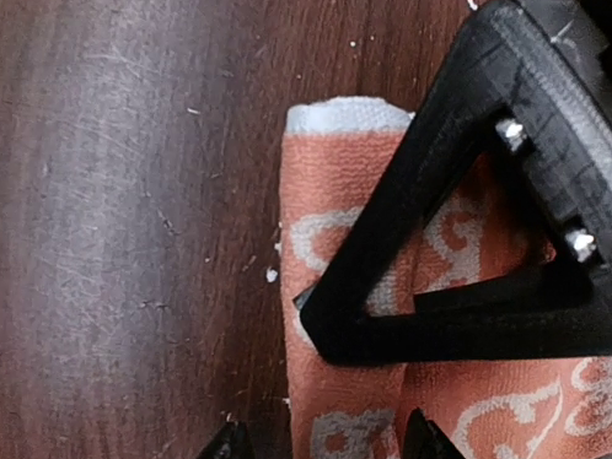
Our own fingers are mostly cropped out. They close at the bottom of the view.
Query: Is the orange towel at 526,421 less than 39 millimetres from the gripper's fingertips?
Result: no
